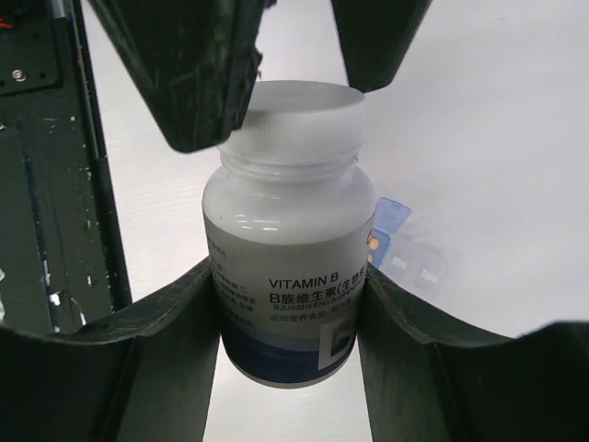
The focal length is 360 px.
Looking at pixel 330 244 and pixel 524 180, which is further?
pixel 524 180

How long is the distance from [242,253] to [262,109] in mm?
35

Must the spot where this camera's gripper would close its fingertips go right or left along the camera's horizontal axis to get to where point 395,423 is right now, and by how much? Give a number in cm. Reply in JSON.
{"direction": "right", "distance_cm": 2.5}

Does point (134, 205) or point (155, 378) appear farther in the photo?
point (134, 205)

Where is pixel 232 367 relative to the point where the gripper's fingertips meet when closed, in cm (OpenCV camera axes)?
(-5.7, 12.1, 19.0)

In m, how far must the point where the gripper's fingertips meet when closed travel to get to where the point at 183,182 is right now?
0.231

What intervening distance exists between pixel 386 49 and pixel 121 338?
0.115 m

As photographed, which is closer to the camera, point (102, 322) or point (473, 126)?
point (102, 322)

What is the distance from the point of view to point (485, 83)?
0.344 m

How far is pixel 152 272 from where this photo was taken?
1.130ft

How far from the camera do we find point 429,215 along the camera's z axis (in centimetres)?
34.1

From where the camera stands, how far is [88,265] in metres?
0.345

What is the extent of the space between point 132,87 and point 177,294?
1.052ft

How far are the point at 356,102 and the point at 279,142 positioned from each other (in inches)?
0.84

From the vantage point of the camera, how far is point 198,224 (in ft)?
1.132

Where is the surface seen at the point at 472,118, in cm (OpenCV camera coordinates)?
(17.0, -9.8, 34.3)

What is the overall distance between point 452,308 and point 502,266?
6.2cm

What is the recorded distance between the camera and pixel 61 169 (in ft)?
1.141

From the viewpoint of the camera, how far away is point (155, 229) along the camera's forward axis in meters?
0.346

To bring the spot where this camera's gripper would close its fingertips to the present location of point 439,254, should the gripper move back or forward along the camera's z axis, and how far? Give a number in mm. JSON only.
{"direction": "forward", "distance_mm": 190}

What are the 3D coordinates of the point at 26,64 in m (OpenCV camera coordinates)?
(-0.261, -0.151, 0.345)

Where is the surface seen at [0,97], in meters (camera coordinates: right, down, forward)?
(-0.289, -0.121, 0.349)

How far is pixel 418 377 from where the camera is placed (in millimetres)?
65

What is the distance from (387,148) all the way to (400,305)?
0.901 ft

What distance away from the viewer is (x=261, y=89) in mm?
93
